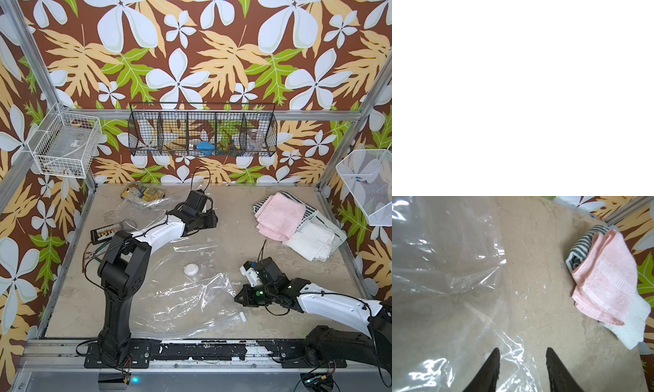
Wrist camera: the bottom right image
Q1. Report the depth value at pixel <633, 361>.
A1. 15.4 in.

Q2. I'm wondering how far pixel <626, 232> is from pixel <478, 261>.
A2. 25.3 in.

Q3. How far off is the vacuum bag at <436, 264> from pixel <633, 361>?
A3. 24.9 in.

